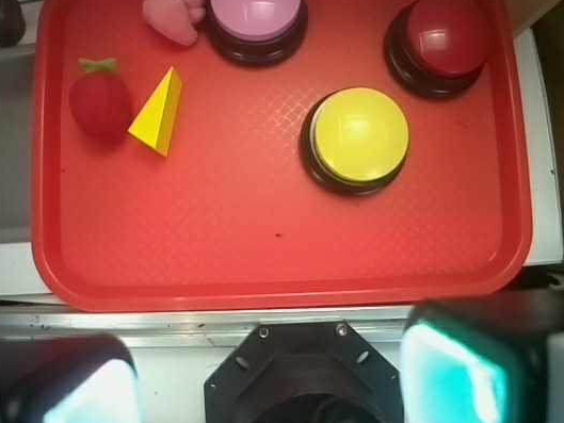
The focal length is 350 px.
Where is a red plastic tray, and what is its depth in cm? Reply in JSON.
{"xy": [271, 258], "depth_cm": 29.1}
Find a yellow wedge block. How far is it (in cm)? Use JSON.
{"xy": [159, 113], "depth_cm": 26.1}
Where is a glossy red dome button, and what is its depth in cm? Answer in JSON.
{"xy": [445, 34], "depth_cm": 26.8}
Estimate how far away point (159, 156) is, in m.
0.291
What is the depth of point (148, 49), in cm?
29.3
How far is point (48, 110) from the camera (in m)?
0.281
